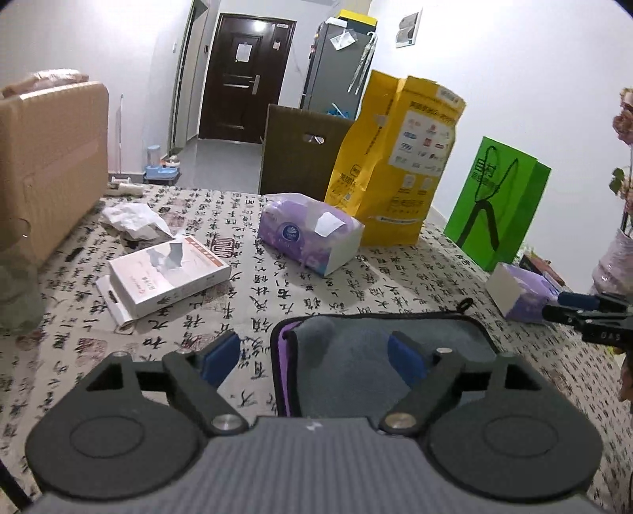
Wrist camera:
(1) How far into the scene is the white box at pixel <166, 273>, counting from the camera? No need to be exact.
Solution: roughly 31 cm
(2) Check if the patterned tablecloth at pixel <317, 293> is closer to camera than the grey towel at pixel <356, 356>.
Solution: no
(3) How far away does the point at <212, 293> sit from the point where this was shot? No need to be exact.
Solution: roughly 34 cm
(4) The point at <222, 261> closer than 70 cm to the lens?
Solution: yes
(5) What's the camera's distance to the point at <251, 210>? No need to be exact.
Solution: roughly 56 cm
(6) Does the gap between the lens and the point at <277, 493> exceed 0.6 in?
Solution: yes
